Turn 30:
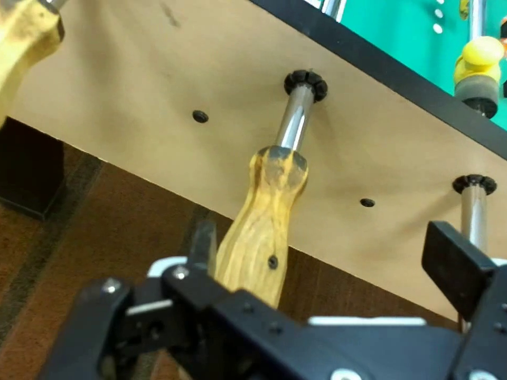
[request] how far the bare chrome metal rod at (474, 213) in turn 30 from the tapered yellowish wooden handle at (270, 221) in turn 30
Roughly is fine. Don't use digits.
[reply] Eighteen centimetres
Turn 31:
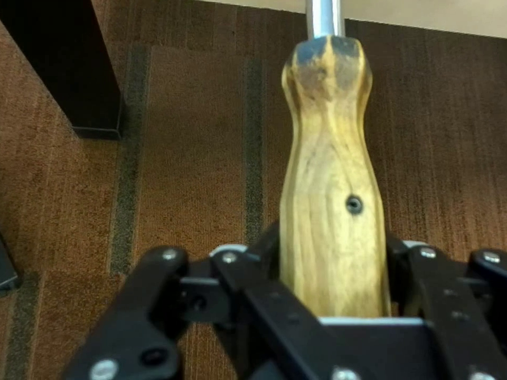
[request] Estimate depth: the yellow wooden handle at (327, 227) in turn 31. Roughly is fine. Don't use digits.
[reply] Thirteen centimetres
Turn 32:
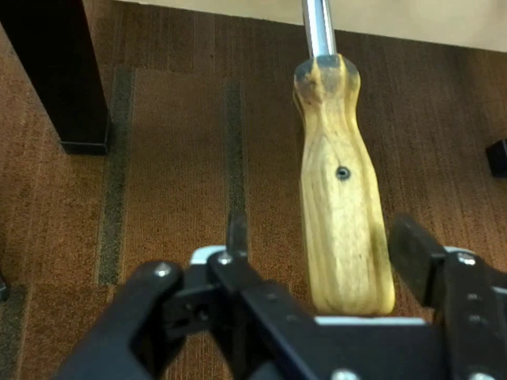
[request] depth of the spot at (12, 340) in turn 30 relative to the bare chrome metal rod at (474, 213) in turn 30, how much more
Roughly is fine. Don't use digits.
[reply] Fifty-five centimetres
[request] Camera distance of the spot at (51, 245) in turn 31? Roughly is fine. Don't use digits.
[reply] Ninety-one centimetres
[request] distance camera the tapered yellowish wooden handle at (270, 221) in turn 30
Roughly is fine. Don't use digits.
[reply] Nineteen centimetres
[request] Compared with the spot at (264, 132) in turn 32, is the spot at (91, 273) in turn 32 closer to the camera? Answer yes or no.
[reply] Yes
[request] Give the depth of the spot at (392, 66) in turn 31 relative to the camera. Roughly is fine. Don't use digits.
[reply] One hundred nineteen centimetres
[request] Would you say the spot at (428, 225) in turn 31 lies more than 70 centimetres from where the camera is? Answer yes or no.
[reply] Yes
